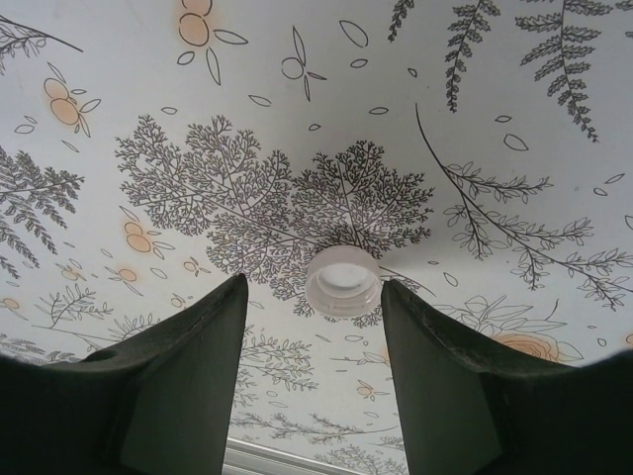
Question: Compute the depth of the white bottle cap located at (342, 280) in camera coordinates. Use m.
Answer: 0.156

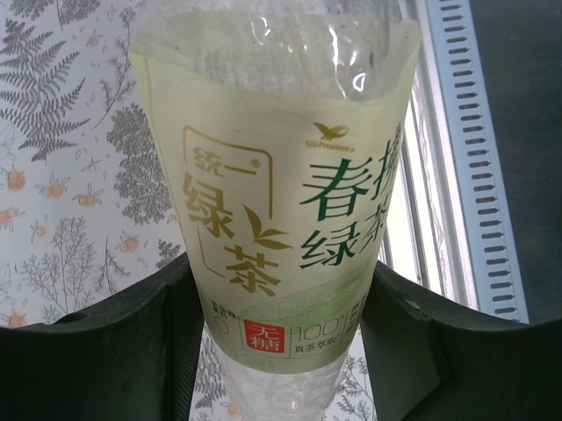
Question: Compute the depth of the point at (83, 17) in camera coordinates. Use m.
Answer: 0.352

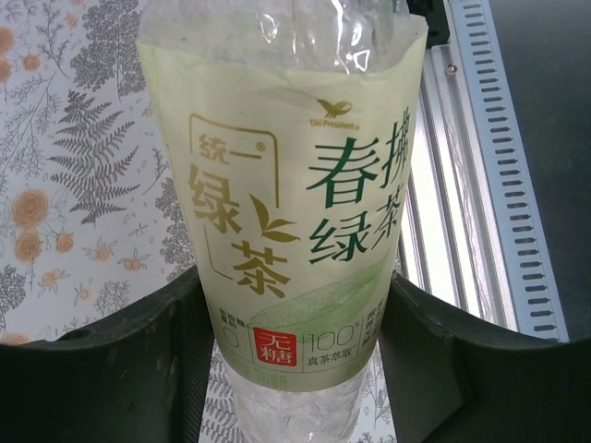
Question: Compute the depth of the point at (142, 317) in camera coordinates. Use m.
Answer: 0.083

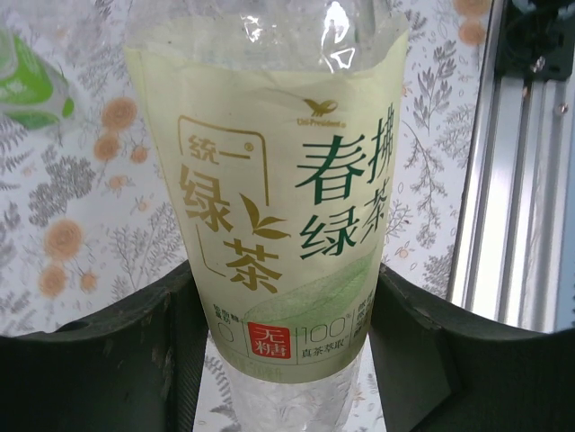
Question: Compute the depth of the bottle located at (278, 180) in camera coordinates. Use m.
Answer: 0.068

